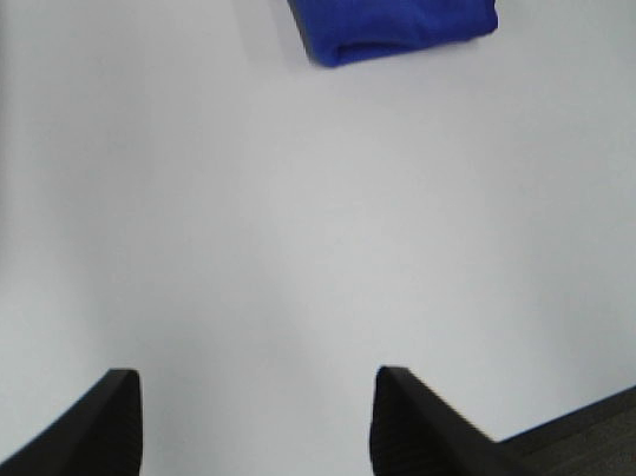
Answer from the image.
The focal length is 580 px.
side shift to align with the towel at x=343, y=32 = right: 2.9 in
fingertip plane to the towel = 15.0 in
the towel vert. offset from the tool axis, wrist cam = up: 2.9 in
